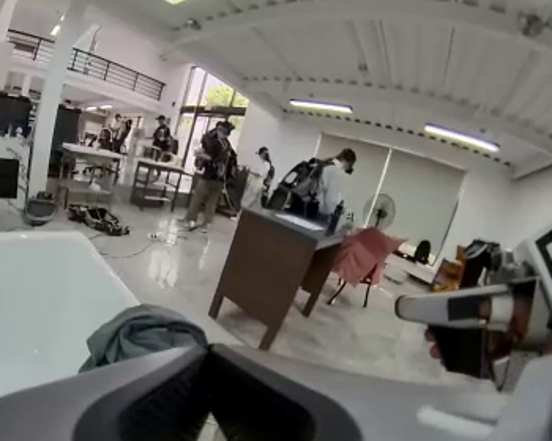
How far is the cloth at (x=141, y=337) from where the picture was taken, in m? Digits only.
0.339
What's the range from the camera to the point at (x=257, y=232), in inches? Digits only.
49.8
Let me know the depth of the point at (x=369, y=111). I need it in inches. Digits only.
177.4
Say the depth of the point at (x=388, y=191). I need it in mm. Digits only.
5182
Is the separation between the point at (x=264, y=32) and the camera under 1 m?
no
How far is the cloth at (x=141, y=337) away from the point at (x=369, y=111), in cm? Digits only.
519.3
